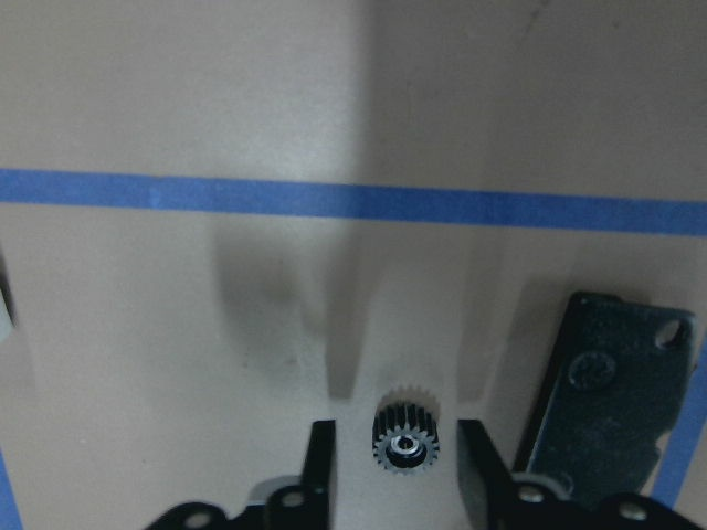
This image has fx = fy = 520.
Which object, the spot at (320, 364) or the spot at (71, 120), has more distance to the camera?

spot at (320, 364)

